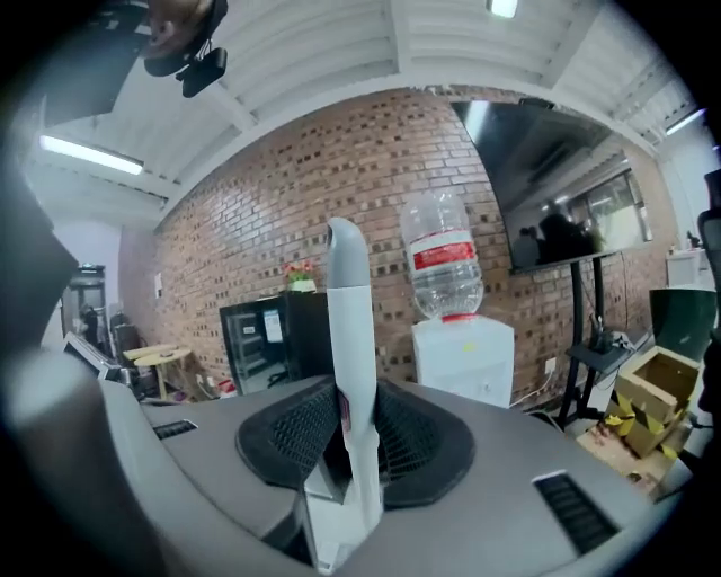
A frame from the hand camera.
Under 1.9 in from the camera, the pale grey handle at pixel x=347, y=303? No.
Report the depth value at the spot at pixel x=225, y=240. 47.6 in.
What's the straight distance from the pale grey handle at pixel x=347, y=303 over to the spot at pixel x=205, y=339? 79.1 in.
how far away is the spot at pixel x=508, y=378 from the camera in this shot 16.3 in.
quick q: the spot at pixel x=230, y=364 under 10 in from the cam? No.
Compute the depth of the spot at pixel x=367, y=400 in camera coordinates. 3.4 in.
